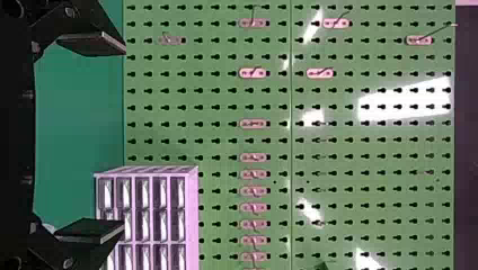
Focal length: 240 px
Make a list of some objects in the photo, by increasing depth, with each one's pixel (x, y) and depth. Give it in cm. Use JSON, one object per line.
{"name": "pink pegboard hook", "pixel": [166, 38], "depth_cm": 71.7}
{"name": "pink pegboard hook", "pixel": [254, 72], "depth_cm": 71.9}
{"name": "pink pegboard hook", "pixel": [245, 23], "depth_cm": 72.1}
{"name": "pink pegboard hook", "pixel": [321, 73], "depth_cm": 72.4}
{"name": "pink pegboard hook", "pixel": [328, 23], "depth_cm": 72.4}
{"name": "pink pegboard hook", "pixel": [419, 41], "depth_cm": 72.5}
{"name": "pink pegboard hook", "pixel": [246, 124], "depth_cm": 72.6}
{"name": "pink pegboard hook", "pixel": [246, 174], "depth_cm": 72.7}
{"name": "pink pegboard hook", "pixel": [247, 158], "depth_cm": 72.7}
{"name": "pink pegboard hook", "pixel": [257, 191], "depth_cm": 72.8}
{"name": "pink pegboard hook", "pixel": [256, 208], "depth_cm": 72.8}
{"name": "pink pegboard hook", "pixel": [247, 224], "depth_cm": 73.0}
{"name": "pink pegboard hook", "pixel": [255, 241], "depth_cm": 73.0}
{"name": "pink pegboard hook", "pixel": [250, 257], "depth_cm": 73.2}
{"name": "green pegboard", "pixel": [318, 137], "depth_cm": 74.9}

